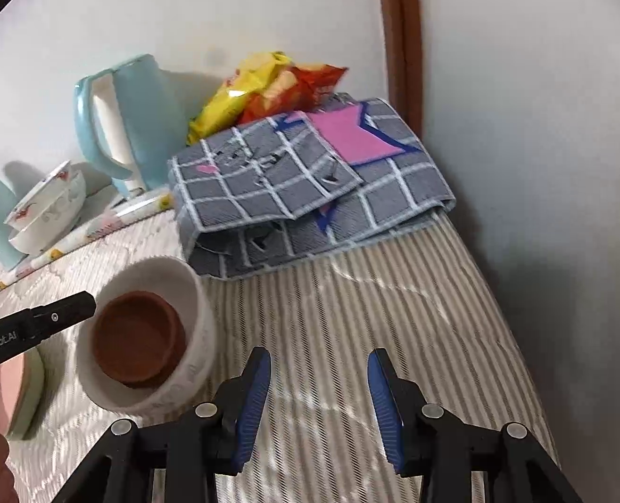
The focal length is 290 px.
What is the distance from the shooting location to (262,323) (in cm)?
22.0

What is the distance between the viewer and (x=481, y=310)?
0.197 metres

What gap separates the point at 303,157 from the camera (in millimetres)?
284

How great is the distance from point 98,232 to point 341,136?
34.9 cm

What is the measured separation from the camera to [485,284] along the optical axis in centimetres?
21.4

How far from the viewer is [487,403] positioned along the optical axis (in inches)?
5.89

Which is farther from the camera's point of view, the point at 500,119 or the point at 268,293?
the point at 500,119

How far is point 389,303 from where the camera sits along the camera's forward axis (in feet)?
0.707

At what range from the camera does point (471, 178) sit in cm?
37.8

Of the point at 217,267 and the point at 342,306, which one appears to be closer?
the point at 342,306

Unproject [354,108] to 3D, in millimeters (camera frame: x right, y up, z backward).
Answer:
(50, 167, -304)

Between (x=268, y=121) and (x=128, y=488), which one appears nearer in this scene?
(x=128, y=488)

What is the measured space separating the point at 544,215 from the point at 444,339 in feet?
0.652

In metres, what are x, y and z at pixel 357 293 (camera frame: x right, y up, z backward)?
(0.037, -0.033, -0.226)

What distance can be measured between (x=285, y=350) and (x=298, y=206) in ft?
0.405

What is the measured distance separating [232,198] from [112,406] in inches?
7.62

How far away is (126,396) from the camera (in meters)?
0.154

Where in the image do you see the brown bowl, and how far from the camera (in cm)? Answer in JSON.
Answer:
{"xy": [139, 338], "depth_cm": 17.8}

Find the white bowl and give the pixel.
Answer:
(194, 319)
